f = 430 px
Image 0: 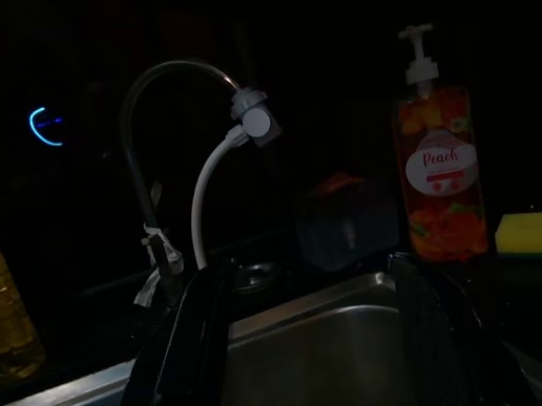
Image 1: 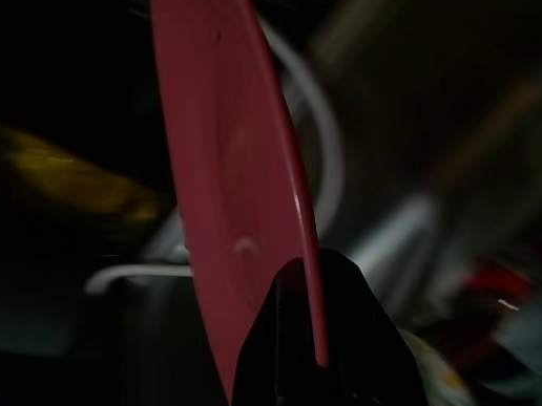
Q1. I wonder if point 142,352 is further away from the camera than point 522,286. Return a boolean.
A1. true

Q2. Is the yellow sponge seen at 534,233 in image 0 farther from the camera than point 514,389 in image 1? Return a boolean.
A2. true

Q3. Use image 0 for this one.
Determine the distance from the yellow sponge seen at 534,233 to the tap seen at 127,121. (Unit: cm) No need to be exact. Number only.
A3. 46

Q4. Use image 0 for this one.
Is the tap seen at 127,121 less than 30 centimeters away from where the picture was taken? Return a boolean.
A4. false

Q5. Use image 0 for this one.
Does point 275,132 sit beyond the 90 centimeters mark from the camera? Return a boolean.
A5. false

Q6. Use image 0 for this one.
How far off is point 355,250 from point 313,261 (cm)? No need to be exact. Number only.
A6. 6

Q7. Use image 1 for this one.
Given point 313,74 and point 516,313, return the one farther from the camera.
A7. point 313,74

